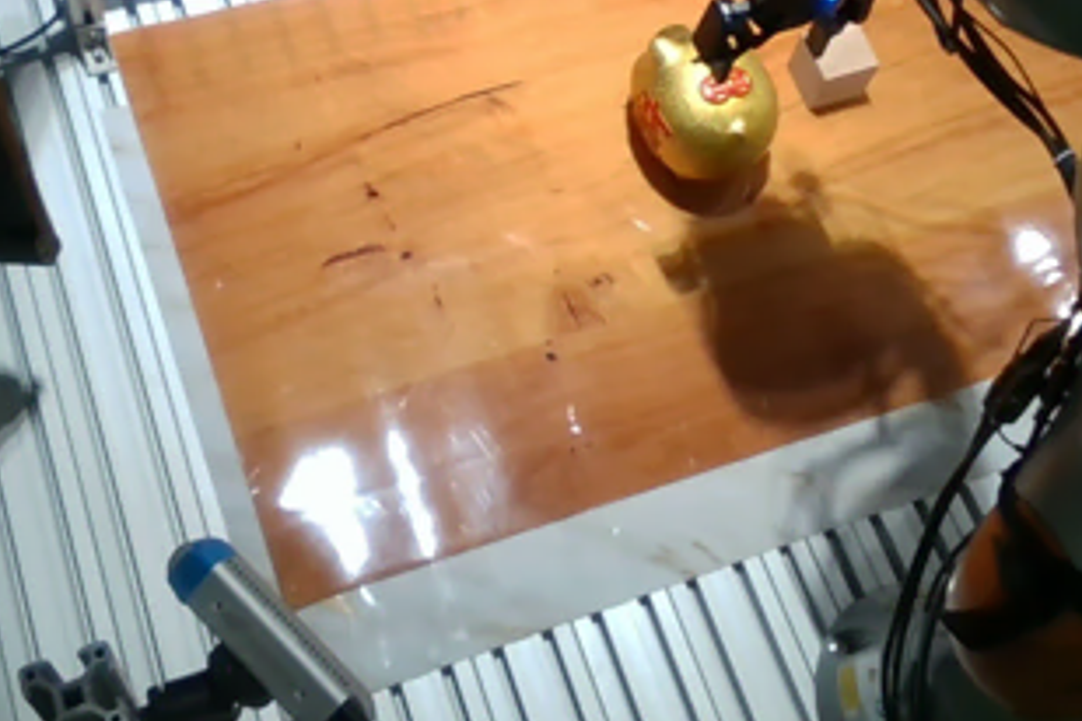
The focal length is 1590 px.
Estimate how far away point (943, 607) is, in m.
0.99
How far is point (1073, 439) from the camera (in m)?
0.91
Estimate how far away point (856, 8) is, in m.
1.31
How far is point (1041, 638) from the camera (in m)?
0.93
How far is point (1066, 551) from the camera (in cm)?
91.4
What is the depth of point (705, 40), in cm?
127.6
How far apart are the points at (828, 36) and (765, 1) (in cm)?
11.1
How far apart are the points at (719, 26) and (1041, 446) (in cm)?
44.8
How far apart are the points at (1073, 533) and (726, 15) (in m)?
0.50
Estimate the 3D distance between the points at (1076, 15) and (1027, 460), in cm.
27.2
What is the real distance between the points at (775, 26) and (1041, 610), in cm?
51.6
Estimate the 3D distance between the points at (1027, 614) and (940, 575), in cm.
7.6
